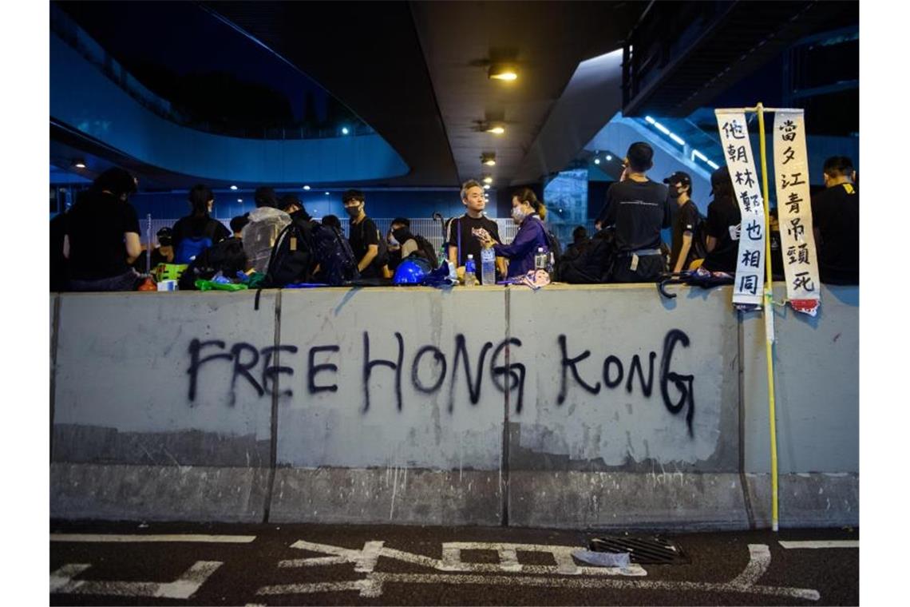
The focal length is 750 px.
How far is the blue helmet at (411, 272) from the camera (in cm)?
634.8
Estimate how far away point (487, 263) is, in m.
7.285
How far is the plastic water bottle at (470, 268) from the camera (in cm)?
696.9
